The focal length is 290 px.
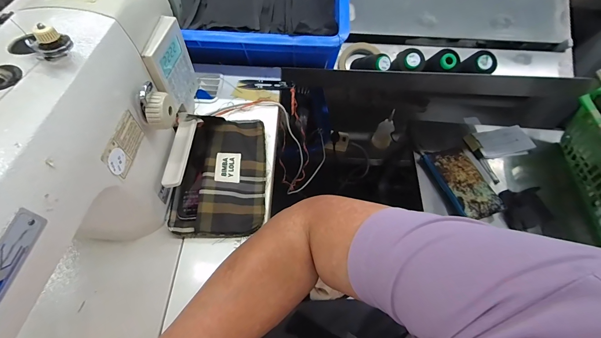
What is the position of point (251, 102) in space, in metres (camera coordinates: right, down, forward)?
(-0.086, -0.117, 0.506)

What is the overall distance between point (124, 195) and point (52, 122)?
0.104m

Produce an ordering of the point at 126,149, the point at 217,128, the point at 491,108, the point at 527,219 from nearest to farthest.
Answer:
the point at 126,149 < the point at 217,128 < the point at 527,219 < the point at 491,108

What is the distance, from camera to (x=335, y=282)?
11.45 inches

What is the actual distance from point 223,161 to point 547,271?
0.370m

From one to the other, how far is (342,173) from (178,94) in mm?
837

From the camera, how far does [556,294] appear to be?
160 mm

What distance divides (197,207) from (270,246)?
14.1cm

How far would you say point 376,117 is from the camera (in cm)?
118.9

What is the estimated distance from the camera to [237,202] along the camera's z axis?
0.400 meters

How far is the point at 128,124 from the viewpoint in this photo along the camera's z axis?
0.965ft

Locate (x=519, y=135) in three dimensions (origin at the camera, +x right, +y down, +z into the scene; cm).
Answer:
(62.7, -9.6, 82.6)

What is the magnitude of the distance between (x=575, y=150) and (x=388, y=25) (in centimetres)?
60.9

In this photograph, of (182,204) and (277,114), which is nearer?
(182,204)

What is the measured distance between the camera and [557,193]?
78.1 cm

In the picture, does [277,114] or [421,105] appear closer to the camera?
[277,114]

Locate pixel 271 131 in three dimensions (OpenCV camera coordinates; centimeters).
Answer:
(-4.9, -6.3, 48.2)

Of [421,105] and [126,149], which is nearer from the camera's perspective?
[126,149]

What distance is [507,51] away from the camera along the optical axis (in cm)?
70.2

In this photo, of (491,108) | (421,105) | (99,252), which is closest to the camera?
(99,252)

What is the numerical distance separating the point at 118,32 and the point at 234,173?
0.213 meters

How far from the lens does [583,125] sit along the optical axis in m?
0.738

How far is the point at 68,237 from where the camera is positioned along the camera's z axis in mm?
226
